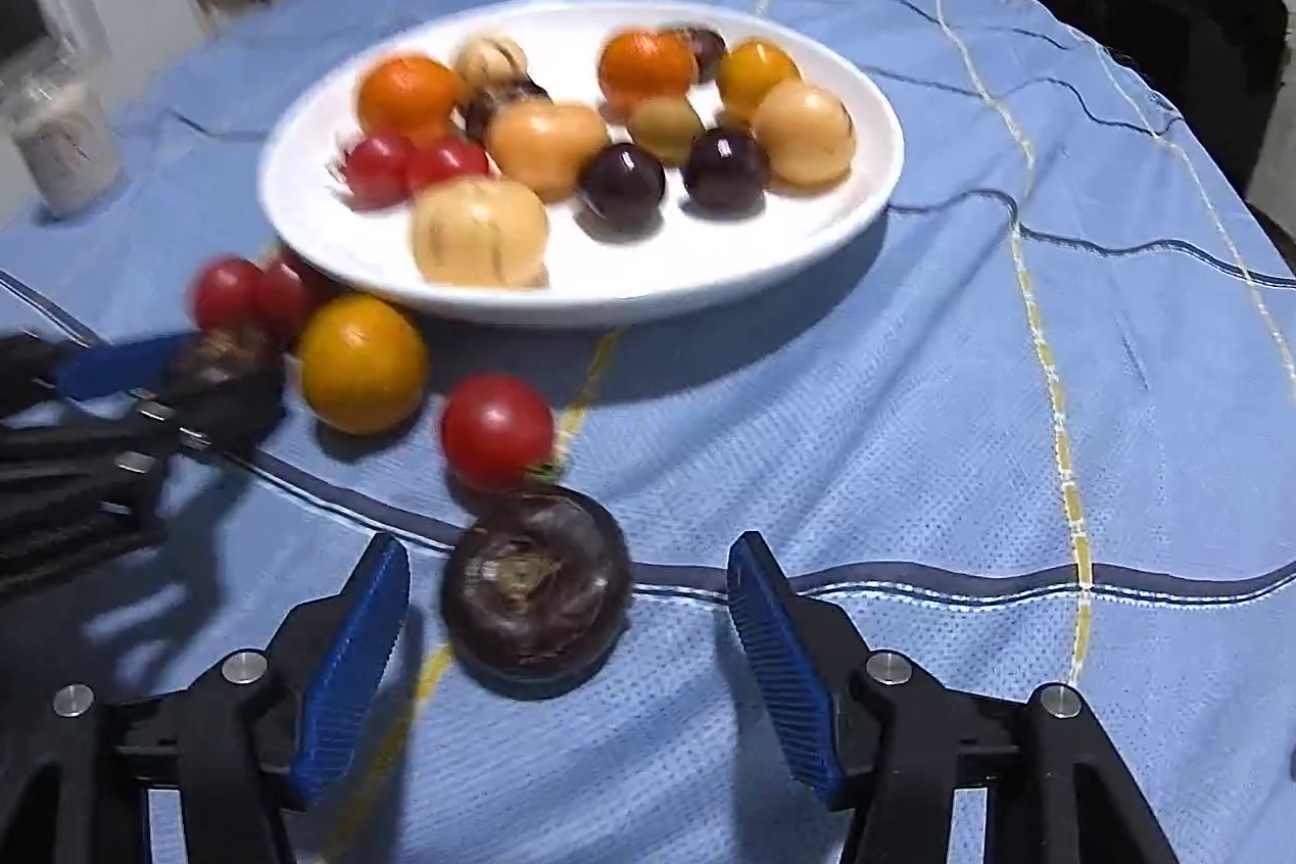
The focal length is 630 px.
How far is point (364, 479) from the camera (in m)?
0.17
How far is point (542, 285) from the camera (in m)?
0.20
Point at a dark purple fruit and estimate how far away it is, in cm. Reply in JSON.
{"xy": [535, 580], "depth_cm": 12.3}
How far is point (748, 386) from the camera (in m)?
0.17
